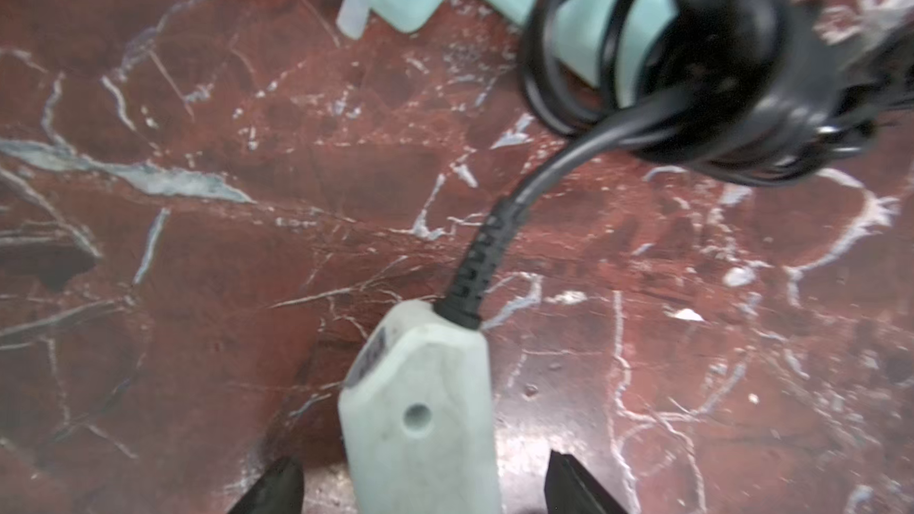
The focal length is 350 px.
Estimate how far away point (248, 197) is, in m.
0.106
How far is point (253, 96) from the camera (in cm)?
10.5
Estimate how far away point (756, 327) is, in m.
0.143
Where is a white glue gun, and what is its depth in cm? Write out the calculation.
Pixel: (428, 501)
Edges: (346, 454), (494, 439)
Size in pixels = sqrt((494 - 346)^2 + (454 - 439)^2) = 149 px
Actual size: about 3.2 cm
Distance from the camera = focal length * actual size / size in pixels = 350 * 3.2 / 149 = 7.5 cm
